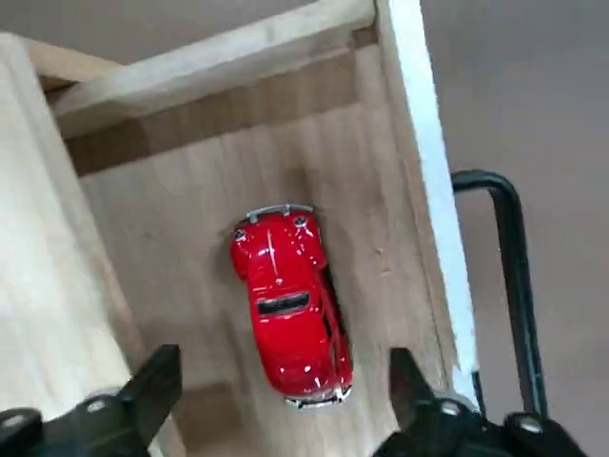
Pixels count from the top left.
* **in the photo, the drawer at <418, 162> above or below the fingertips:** Above.
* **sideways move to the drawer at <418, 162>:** Right: 0.048 m.
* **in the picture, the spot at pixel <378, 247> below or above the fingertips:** Above.
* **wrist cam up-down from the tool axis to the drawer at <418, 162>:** Up: 0.079 m.
